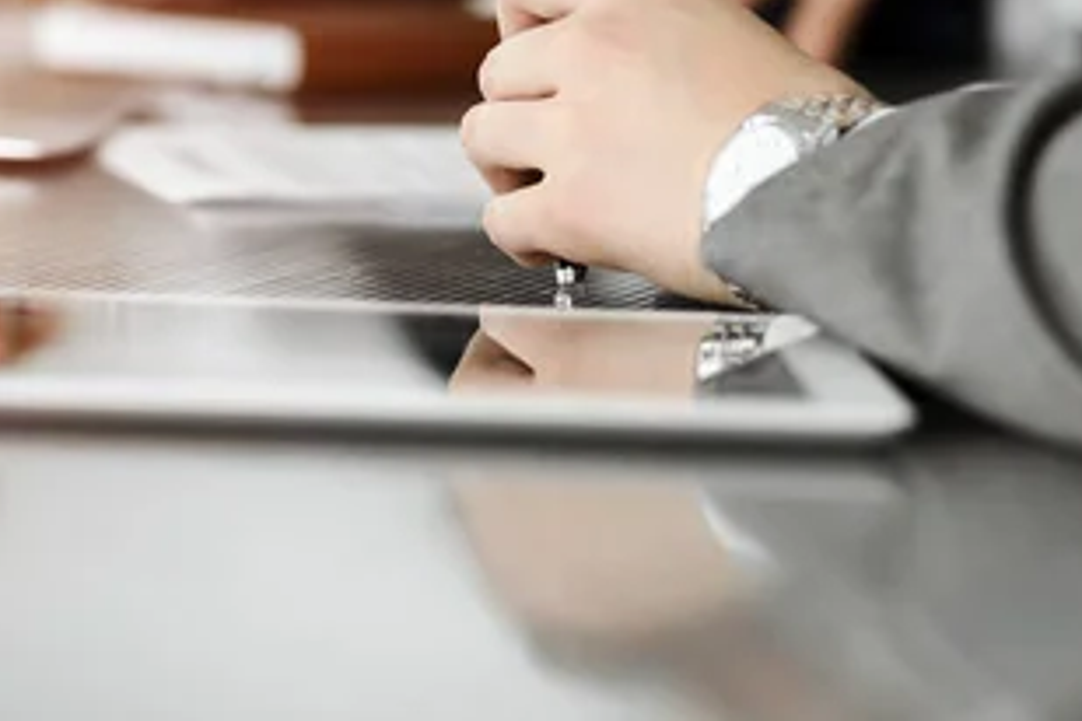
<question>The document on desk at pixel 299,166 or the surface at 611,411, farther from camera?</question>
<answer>the document on desk at pixel 299,166</answer>
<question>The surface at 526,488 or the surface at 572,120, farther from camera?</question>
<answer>the surface at 572,120</answer>
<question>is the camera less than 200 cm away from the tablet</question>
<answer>yes</answer>
